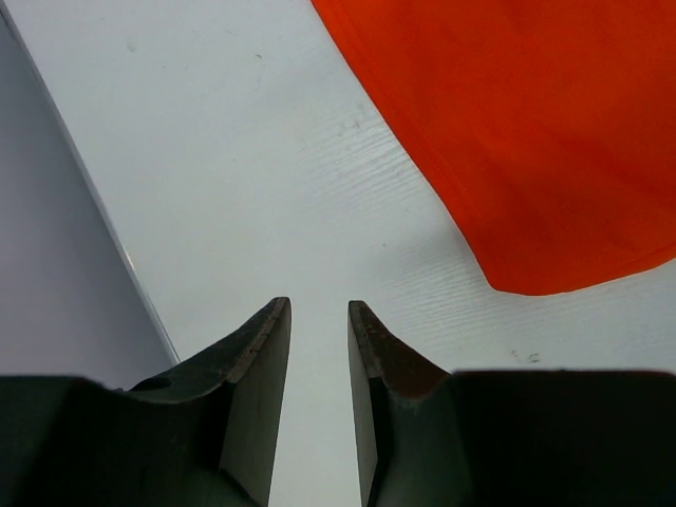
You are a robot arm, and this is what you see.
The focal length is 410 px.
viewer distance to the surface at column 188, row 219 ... 335 mm
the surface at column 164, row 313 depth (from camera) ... 372 mm
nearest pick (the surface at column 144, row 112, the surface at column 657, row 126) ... the surface at column 657, row 126
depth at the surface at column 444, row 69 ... 236 mm
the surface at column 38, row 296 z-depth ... 351 mm
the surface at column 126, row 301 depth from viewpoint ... 395 mm
